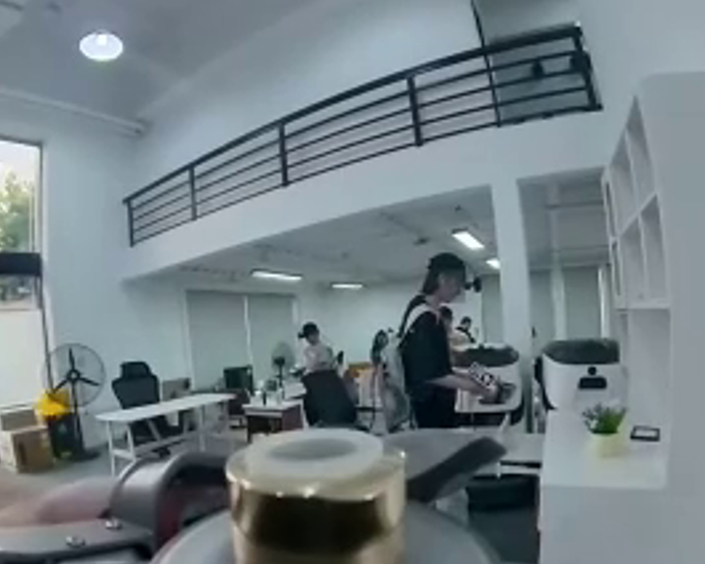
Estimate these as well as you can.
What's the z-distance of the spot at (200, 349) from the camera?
20.1 ft
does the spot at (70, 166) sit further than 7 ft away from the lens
Yes
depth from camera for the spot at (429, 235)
15.1 ft
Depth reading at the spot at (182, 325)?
19.9 ft
